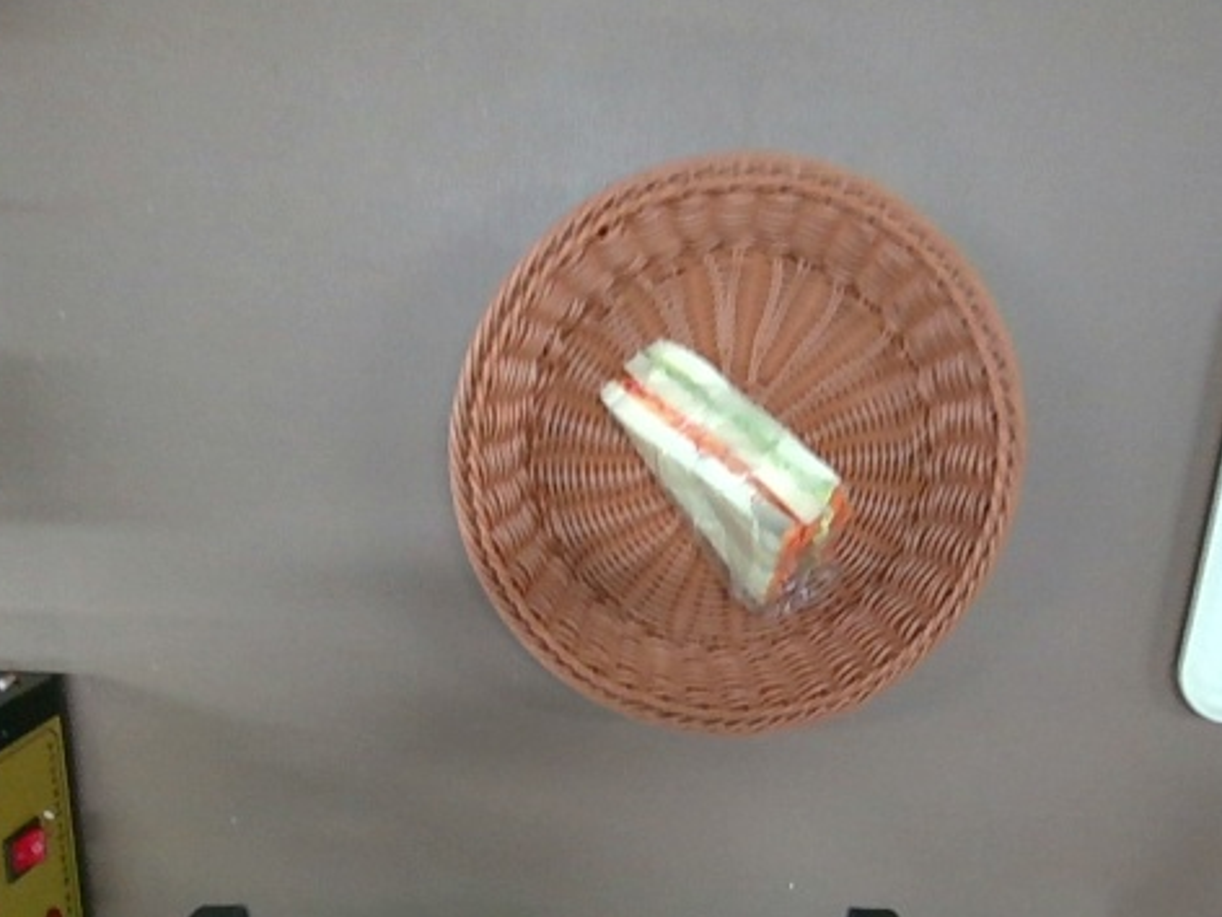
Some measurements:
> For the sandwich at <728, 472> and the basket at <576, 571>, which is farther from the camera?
basket
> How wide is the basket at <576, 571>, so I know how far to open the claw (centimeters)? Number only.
29.2
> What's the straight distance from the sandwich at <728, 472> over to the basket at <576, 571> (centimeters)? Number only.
13.4
